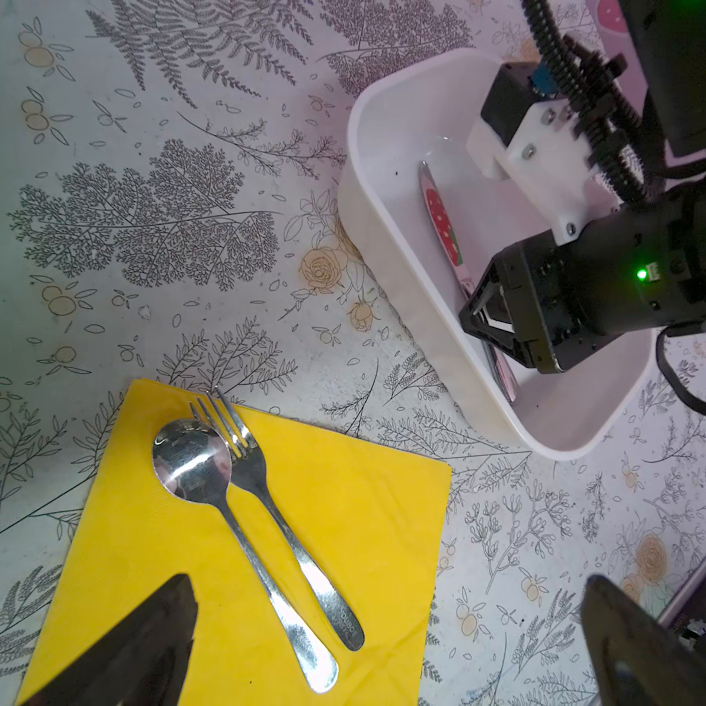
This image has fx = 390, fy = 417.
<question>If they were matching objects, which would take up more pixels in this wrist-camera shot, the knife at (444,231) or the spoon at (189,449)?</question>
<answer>the spoon</answer>
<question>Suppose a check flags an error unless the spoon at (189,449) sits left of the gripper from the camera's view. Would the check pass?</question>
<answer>yes</answer>
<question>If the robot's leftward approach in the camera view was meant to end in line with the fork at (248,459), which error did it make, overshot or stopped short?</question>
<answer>stopped short</answer>
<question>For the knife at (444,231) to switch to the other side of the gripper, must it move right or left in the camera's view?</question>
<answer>left</answer>
